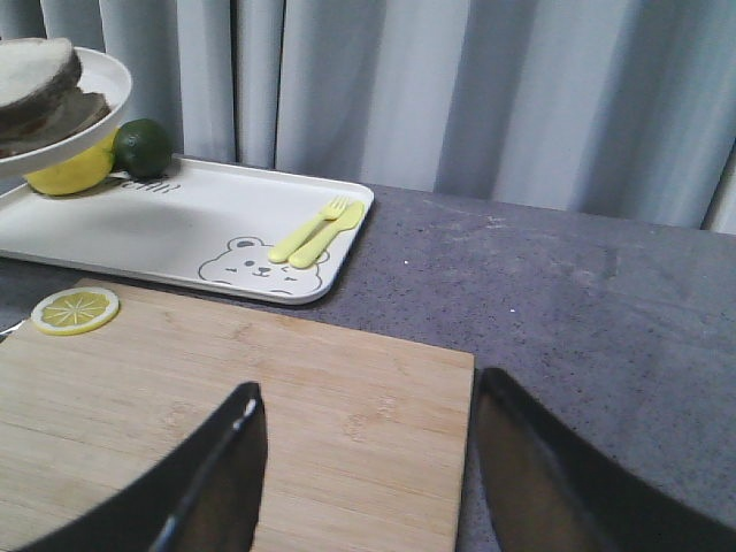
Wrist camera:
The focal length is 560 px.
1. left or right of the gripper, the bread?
left
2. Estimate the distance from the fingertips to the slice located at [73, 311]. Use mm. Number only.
383
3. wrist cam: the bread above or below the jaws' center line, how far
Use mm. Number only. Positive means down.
-32
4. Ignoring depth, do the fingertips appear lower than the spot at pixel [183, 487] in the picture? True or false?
False.
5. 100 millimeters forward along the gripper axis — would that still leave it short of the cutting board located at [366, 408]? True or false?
True.
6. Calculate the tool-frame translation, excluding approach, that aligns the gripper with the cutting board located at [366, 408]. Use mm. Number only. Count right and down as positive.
(-3, 144)
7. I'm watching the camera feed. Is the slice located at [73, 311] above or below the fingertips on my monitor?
Above.
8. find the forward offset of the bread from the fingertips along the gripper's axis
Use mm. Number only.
313
